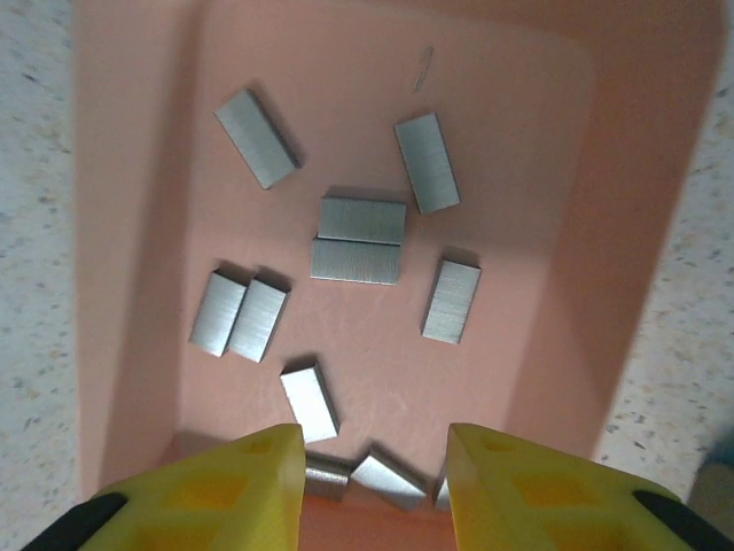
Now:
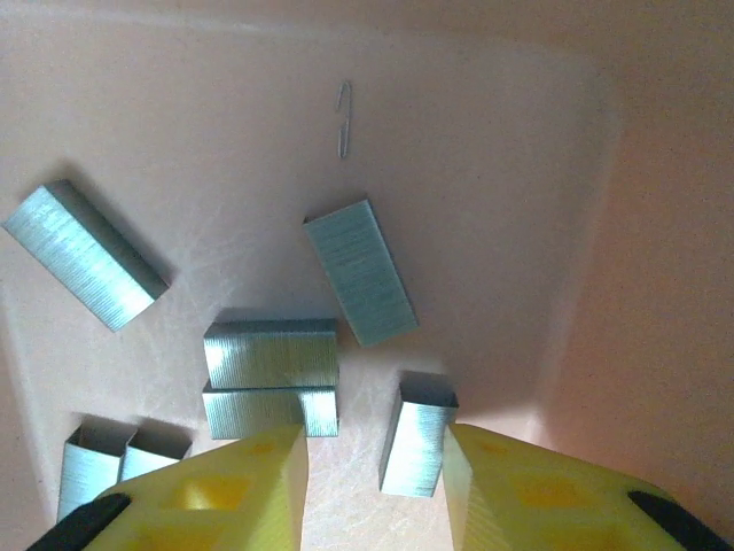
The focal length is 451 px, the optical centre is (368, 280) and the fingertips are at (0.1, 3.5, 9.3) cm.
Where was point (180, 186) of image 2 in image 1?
[319, 101]
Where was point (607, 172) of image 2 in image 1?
[590, 108]
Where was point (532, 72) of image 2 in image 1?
[544, 47]
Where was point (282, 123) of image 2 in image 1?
[386, 67]
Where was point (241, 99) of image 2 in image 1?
[363, 51]
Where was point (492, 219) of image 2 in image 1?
[514, 134]
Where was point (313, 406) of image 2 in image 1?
[383, 259]
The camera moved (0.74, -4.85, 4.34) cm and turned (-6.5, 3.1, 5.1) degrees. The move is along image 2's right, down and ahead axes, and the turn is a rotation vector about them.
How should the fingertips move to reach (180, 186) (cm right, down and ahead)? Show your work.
In image 1: (319, 101)
Lens distortion: small
Without the rotation = (319, 101) rotated by (6.5, -3.1, -5.1) degrees = (272, 44)
Shift in y = 44 - 186 = -142 px
Pixels from centre = 44 - 280 = -236 px
Depth = (focal length * move down - pixels from centre * move ahead) / shift = (451 * (-4.85) - (-236) * 4.34) / (-142) = (-2187.35 - (-1024.24)) / (-142) = -1163.11 / (-142) = 8.2 cm
Right of the camera = (x - centre x) * depth / focal length = (180 - 368) * 8.2 / 451 = -3.4 cm
Down from the camera = (y - centre y) * depth / focal length = (186 - 280) * 8.2 / 451 = -1.7 cm
Offset = (right, down, depth) - fingertips = (-3.4, -1.7, 8.2) - (0.1, 3.5, 9.3) = (-3.5, -5.2, -1.1) cm
Between the fingers? no
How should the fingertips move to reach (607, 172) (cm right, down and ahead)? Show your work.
In image 1: (590, 108)
Lens distortion: small
Without the rotation = (590, 108) rotated by (6.5, -3.1, -5.1) degrees = (553, 33)
Shift in y = 33 - 172 = -139 px
Pixels from centre = 33 - 280 = -247 px
Depth = (focal length * move down - pixels from centre * move ahead) / shift = (451 * (-4.85) - (-247) * 4.34) / (-139) = (-2187.35 - (-1071.98)) / (-139) = -1115.37 / (-139) = 8.0 cm
Right of the camera = (x - centre x) * depth / focal length = (607 - 368) * 8.0 / 451 = 4.2 cm
Down from the camera = (y - centre y) * depth / focal length = (172 - 280) * 8.0 / 451 = -1.9 cm
Offset = (right, down, depth) - fingertips = (4.2, -1.9, 8.0) - (0.1, 3.5, 9.3) = (4.1, -5.4, -1.3) cm
Between the fingers? no
